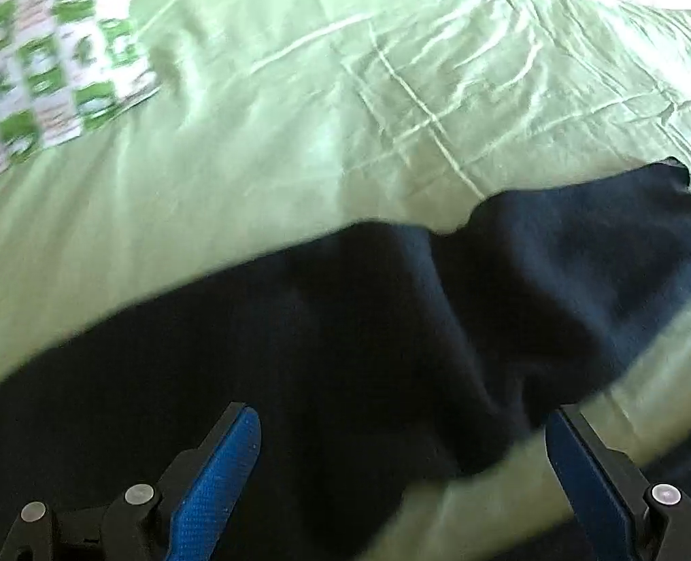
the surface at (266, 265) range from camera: 20.3 centimeters
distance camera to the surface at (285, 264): 20.3 centimeters
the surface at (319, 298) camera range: 19.3 centimeters
